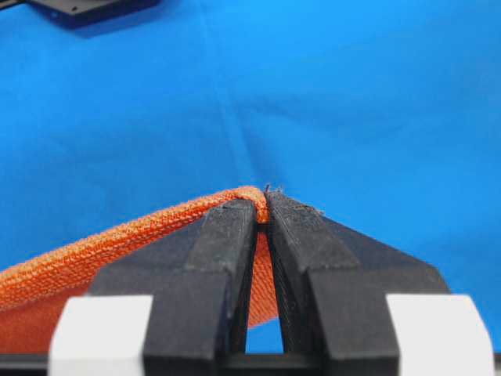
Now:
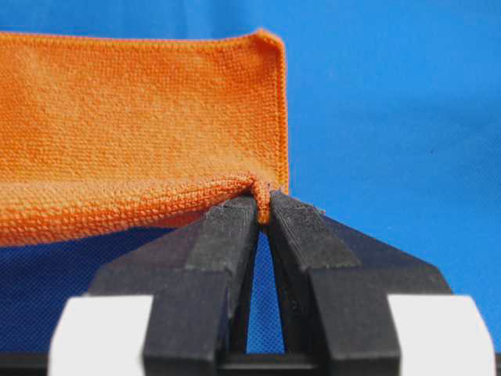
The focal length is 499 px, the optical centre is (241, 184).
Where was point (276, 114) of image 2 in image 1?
hidden
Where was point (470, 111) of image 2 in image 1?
[458, 234]
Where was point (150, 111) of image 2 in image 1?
hidden
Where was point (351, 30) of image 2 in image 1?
[355, 192]
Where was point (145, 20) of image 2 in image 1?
hidden
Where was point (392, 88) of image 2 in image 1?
[395, 229]
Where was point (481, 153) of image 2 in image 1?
[473, 266]
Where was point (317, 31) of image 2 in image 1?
[331, 198]
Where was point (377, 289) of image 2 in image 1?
on the gripper
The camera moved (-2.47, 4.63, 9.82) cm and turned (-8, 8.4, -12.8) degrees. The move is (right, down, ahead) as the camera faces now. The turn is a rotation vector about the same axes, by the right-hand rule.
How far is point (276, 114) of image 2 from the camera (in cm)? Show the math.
Same point in image 1: hidden, so can't triangulate
Depth ≈ 22.1 cm
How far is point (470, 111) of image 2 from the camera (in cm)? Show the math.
Same point in image 1: (458, 234)
Lens distortion: small
With the camera's turn undone = (458, 234) rotated by (8, -8.4, 12.8) degrees = (367, 200)
Parallax in x = 367 - 470 = -103 px
Pixels from centre = 367 - 241 = 126 px
Depth = (focal length · move right - pixels from centre · move ahead) / parallax = (499 · (-2.47) - 126 · 9.82) / (-103) = (-1232.53 - 1237.32) / (-103) = -2469.85 / (-103) = 24.0 cm
